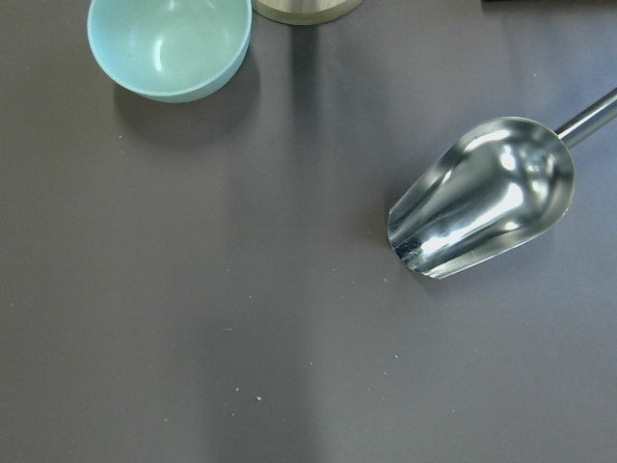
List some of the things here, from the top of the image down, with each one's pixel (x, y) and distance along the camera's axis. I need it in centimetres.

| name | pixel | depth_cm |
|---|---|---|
| light blue bowl | [162, 50] | 40.4 |
| metal scoop | [506, 181] | 35.3 |

